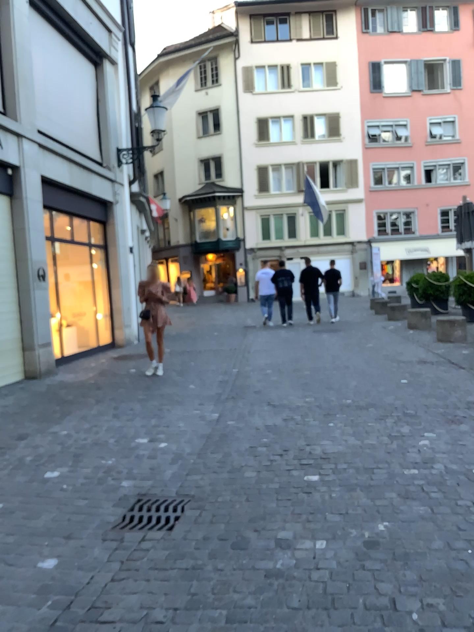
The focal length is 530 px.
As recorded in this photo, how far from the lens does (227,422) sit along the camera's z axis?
4.92 metres

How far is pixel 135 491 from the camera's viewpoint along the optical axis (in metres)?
3.49

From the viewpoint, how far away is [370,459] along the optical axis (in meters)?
3.73

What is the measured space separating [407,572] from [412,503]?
0.74 metres

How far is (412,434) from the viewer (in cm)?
421

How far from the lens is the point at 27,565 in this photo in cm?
261

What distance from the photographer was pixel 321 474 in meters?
3.53

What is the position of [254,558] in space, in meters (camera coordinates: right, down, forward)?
(0.09, 1.18, 2.51)

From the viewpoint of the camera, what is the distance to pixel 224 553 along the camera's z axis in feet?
8.49

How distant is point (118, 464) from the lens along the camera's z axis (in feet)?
13.2

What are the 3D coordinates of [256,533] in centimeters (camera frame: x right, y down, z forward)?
(11, 117, 276)

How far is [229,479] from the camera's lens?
3.58 meters

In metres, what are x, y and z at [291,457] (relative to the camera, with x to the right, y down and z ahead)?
(0.41, 1.09, 3.91)

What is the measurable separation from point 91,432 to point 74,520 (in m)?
1.79

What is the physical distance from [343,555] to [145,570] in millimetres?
929
